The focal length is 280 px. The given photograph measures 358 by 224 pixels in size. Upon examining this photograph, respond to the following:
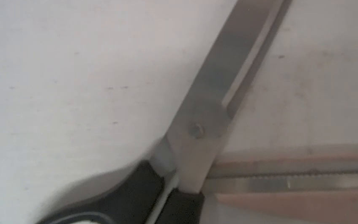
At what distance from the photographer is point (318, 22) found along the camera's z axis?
8.8 centimetres

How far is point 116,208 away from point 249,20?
0.225ft

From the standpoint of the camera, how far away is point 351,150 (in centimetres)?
8.6

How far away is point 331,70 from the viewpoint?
8.8 cm

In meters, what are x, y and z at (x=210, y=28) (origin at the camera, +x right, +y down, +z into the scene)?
(0.010, -0.024, 0.091)

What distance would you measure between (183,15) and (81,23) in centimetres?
3.3

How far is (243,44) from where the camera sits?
0.293 ft

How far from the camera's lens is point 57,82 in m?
0.096

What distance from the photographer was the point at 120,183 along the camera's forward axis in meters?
0.090

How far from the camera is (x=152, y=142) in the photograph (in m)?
0.092

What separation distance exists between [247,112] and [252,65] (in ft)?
0.044

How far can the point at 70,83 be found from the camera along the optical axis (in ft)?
0.312

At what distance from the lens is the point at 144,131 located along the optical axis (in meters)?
0.093

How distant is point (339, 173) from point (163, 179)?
0.182ft

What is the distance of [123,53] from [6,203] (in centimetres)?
6.1

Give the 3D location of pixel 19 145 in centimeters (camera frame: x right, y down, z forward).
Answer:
(-5.2, 1.1, 9.6)

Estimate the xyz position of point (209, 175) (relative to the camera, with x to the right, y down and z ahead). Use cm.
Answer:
(1.0, 1.9, 8.9)
